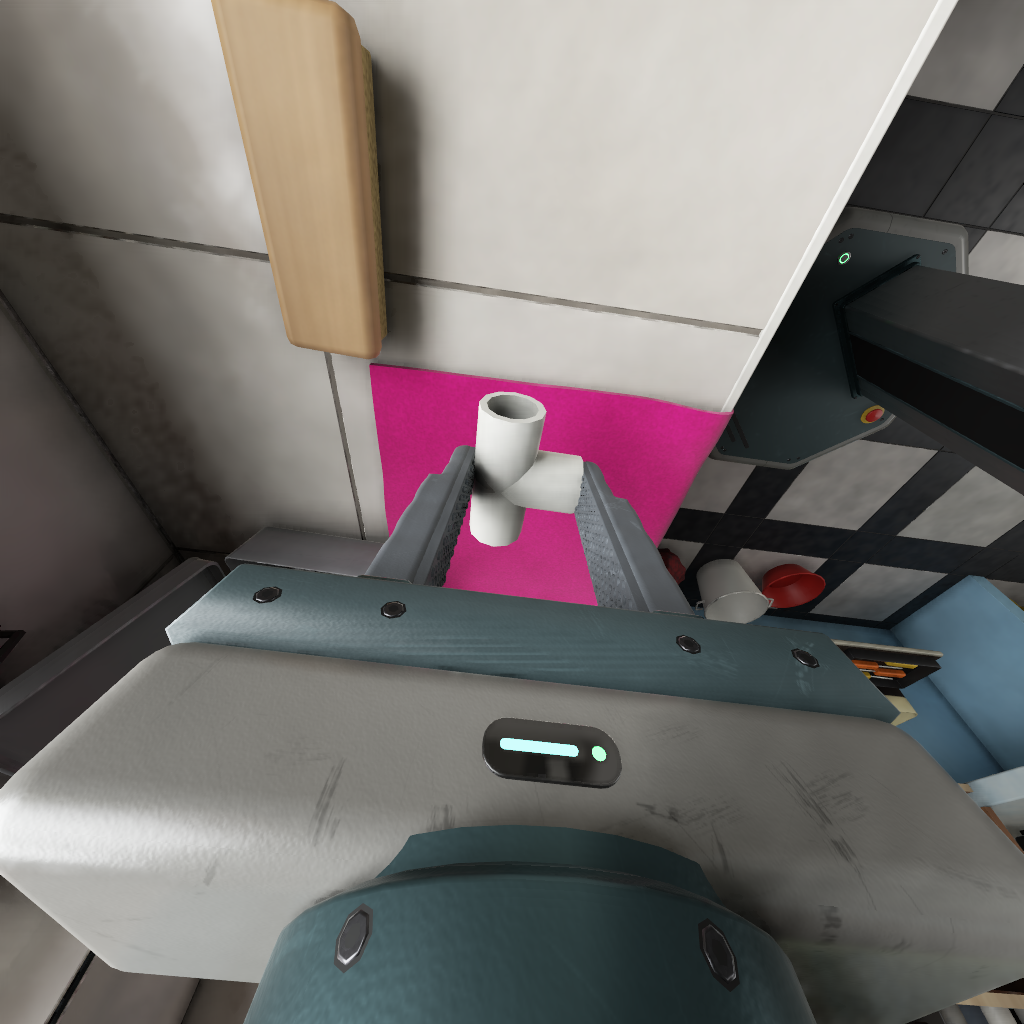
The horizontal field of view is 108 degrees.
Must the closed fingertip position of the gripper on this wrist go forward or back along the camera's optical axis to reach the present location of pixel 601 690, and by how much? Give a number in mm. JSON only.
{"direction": "back", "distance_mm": 145}

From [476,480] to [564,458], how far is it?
0.047 meters

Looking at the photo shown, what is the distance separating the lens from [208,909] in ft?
0.140

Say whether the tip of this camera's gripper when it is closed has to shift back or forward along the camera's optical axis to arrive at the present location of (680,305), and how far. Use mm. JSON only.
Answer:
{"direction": "forward", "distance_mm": 31}

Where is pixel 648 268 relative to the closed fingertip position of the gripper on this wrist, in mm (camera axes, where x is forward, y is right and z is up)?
(19, 76, 127)

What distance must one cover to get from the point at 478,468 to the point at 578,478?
0.167ft

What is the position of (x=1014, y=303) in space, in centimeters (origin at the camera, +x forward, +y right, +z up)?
(53.7, 72.9, 30.3)

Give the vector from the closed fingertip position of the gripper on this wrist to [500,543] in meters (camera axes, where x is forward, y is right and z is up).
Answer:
(0.007, -0.014, -0.040)

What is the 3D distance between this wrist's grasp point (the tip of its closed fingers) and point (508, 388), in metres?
0.097

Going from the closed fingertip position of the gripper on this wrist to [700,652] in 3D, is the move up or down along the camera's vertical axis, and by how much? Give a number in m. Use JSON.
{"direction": "down", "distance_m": 0.049}

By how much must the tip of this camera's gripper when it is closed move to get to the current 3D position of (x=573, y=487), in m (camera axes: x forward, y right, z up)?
(-0.021, 0.024, -0.009)

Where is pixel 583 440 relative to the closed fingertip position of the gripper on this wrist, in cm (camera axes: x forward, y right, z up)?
(9.3, 5.1, 3.7)

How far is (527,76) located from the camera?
7.02 inches

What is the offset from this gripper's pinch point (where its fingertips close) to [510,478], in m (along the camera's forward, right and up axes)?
(-0.024, -0.008, -0.005)

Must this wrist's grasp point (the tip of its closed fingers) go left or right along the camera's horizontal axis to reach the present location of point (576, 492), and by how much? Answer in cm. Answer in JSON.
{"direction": "right", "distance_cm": 2.5}

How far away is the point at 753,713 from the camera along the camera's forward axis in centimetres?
6.1

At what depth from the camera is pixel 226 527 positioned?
39.4 centimetres

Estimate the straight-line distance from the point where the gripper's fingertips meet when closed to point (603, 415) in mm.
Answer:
113

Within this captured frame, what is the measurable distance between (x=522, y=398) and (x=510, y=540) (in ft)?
0.263

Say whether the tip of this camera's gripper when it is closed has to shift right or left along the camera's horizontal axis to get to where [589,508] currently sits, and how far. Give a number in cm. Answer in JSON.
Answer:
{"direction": "right", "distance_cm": 2.7}
